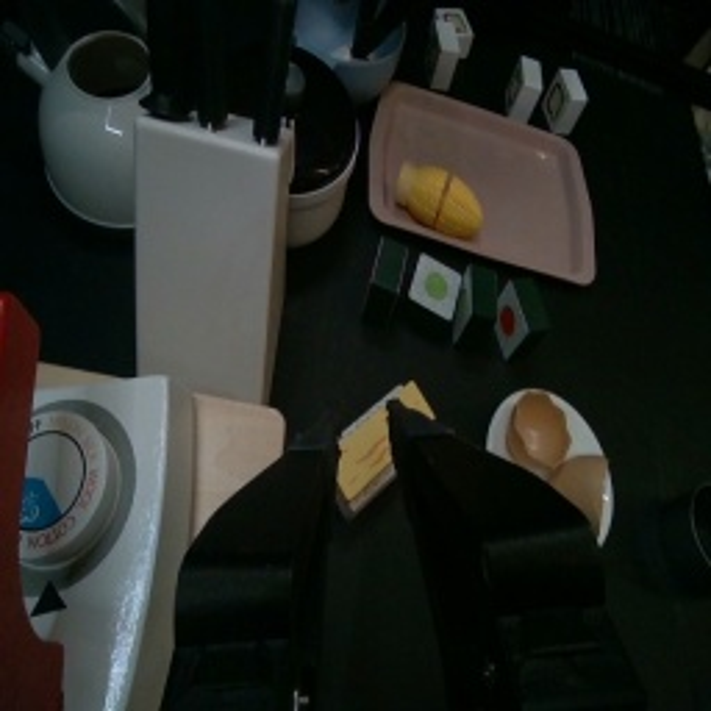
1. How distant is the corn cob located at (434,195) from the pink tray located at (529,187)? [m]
approx. 0.134 m
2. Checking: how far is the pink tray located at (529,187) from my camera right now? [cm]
approx. 42.5 cm
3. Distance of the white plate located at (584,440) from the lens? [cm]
approx. 32.6 cm
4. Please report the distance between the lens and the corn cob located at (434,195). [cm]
approx. 34.8 cm
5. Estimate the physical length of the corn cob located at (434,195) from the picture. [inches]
approx. 2.8 in
